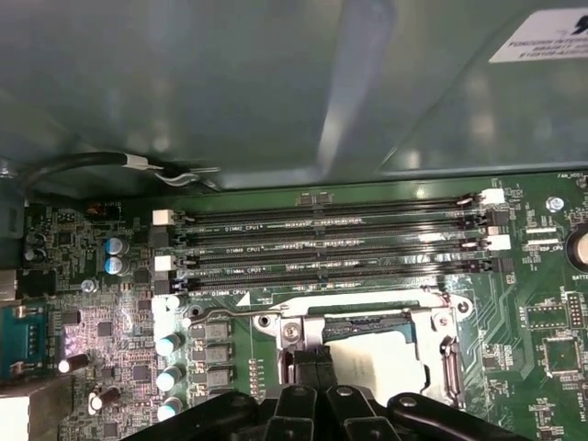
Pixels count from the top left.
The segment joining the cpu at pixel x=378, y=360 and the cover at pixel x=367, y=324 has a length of 0.016 meters.
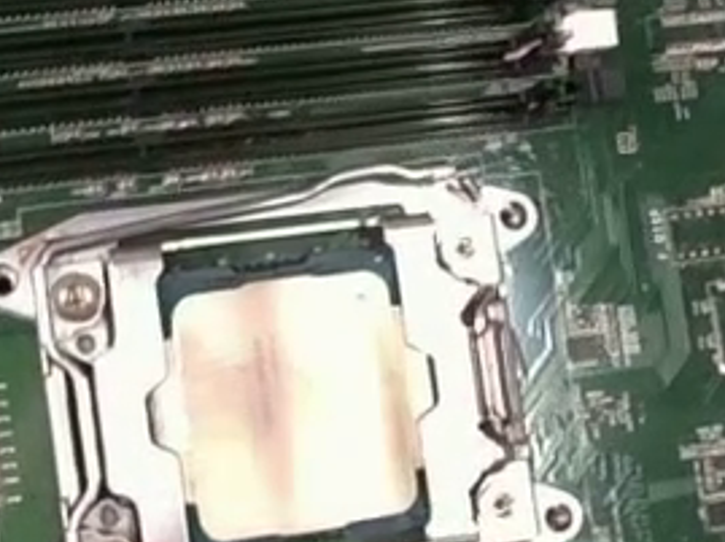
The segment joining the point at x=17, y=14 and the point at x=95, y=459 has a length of 0.079 meters.
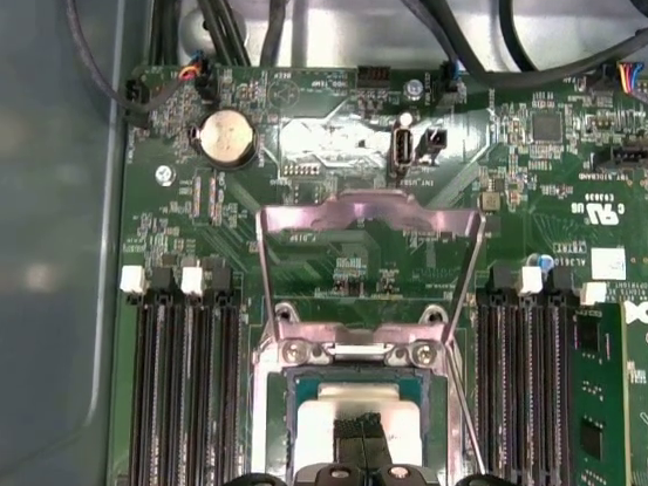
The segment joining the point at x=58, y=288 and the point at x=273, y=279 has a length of 0.070 meters.
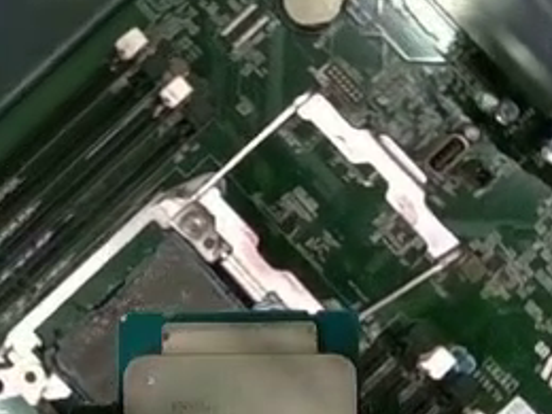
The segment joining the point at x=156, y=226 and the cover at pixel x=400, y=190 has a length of 0.080 meters.
